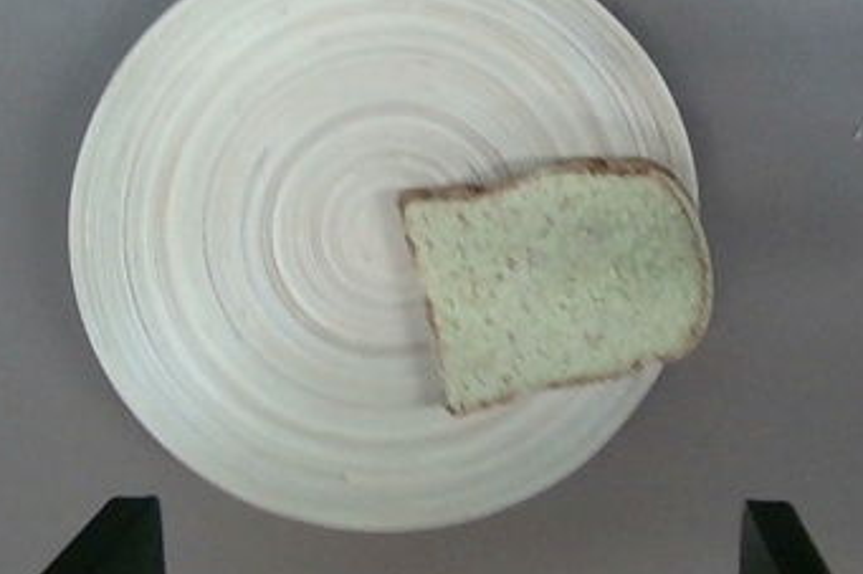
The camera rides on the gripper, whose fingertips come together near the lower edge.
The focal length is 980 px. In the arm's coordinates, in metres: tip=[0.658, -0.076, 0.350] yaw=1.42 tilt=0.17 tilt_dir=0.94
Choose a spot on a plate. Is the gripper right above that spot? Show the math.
Plate: at (241, 228)
Spot straight below the gripper: (389, 202)
Offset right in the picture ≈ -0.072 m
Offset up in the picture ≈ -0.009 m
Picture right, in the arm's axes = (cos(yaw), sin(yaw)) = (cos(1.42), sin(1.42)) = (0.150, 0.989)
Picture up, in the arm's axes = (-sin(yaw), cos(yaw)) = (-0.989, 0.150)
Move = offset right × picture right + offset up × picture up = -0.072 × (0.150, 0.989) + (-0.009) × (-0.989, 0.150) = (-0.002, -0.073) m
New position = tip + move = (0.658, -0.076) + (-0.002, -0.073) = (0.656, -0.149) m
Distance to move = √((-0.002)² + (-0.073)²) = 0.073 m
Lined up (within 0.02 m)? 0.073 ≥ 0.02, so no
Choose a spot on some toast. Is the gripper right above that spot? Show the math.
Toast: at (558, 284)
Spot straight below the gripper: (389, 202)
Offset right in the picture ≈ 0.080 m
Offset up in the picture ≈ -0.040 m
Picture right, in the arm's axes = (cos(yaw), sin(yaw)) = (cos(1.42), sin(1.42)) = (0.150, 0.989)
Picture up, in the arm's axes = (-sin(yaw), cos(yaw)) = (-0.989, 0.150)
Move = offset right × picture right + offset up × picture up = 0.080 × (0.150, 0.989) + (-0.040) × (-0.989, 0.150) = (0.052, 0.073) m
New position = tip + move = (0.658, -0.076) + (0.052, 0.073) = (0.710, -0.003) m
Distance to move = √(0.052² + 0.073²) = 0.090 m
Lined up (within 0.02 m)? 0.090 ≥ 0.02, so no
